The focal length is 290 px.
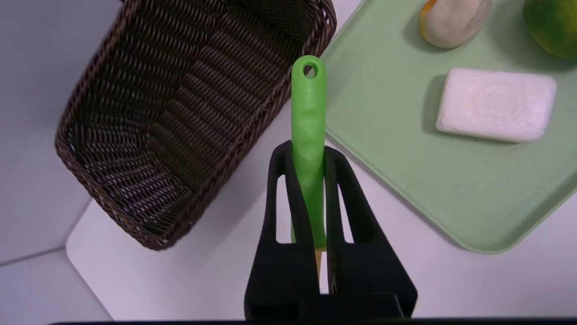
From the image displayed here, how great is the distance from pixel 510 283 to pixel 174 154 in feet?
1.33

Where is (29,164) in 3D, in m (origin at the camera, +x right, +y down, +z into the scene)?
(-0.307, 0.000, 0.343)

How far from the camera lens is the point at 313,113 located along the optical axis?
0.12 meters

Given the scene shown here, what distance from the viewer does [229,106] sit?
364 mm

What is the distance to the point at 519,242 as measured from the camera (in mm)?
270

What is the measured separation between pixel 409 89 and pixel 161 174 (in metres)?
0.32

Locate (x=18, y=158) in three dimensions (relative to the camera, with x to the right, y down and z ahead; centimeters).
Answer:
(-30.7, -0.7, 32.8)

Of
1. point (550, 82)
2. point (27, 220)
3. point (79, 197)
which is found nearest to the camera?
point (550, 82)

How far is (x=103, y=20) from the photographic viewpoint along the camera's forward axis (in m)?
0.29

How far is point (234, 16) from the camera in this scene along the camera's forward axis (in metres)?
0.36

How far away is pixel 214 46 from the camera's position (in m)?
0.37

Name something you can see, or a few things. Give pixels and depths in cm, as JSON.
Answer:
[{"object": "green-handled spaghetti server", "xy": [309, 122], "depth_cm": 12.6}]

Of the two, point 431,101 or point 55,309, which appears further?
point 55,309

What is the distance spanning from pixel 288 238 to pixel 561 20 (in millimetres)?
319

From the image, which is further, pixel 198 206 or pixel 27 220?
pixel 27 220

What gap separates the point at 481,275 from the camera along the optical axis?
28.6 cm

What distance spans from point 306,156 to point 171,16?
288 millimetres

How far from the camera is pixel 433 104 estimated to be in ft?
0.98
